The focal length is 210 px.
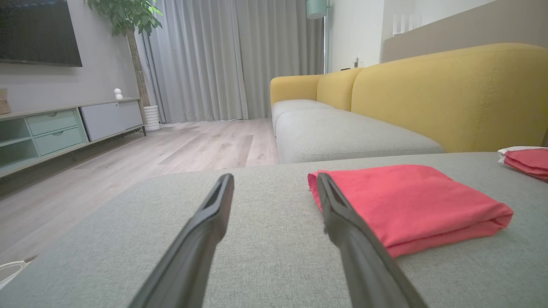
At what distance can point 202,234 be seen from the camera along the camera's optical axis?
7.4 cm

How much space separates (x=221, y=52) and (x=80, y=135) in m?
2.407

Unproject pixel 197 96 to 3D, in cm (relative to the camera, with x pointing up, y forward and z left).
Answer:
(115.0, 359.0, 131.7)

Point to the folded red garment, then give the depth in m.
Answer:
(406, 205), 0.251 m

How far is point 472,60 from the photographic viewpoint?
676 millimetres

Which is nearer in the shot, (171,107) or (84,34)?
(84,34)

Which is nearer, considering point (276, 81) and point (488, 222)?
point (488, 222)

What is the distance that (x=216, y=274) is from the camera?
211 mm

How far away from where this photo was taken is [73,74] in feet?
6.666

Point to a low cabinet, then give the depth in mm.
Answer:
(64, 128), 1607 mm

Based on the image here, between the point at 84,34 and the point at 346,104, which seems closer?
the point at 346,104

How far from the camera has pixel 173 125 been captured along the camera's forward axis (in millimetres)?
3426

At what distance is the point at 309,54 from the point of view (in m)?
3.438

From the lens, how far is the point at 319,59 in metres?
3.464

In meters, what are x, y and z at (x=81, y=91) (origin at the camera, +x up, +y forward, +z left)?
(0.759, 2.120, 2.035)

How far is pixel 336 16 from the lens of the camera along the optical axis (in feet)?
9.034

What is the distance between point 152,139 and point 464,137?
282.0cm

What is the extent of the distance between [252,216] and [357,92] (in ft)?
5.108

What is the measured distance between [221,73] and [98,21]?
5.446 ft
